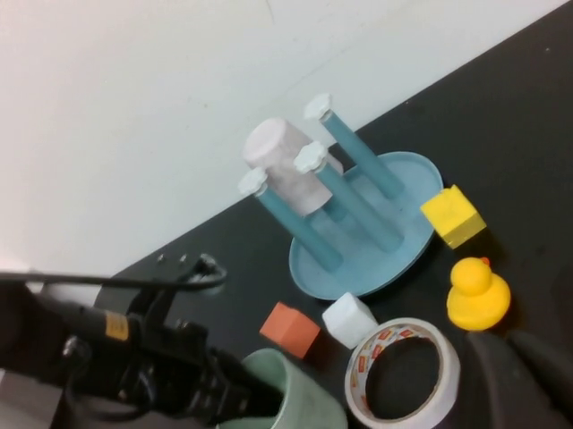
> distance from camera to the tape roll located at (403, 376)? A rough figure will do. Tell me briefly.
About 0.35 metres.
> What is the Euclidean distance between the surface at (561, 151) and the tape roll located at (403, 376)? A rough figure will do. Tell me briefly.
approx 0.19 metres
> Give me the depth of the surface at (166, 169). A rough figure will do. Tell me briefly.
It's about 0.64 metres away.
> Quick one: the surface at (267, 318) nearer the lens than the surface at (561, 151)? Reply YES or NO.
NO
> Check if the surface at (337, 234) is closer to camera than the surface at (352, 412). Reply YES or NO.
NO
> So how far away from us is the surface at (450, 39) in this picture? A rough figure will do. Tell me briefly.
Around 0.49 metres.
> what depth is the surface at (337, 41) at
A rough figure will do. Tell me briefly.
Looks like 0.50 metres.
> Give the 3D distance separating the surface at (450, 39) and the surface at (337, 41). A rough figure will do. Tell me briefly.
Around 0.10 metres.
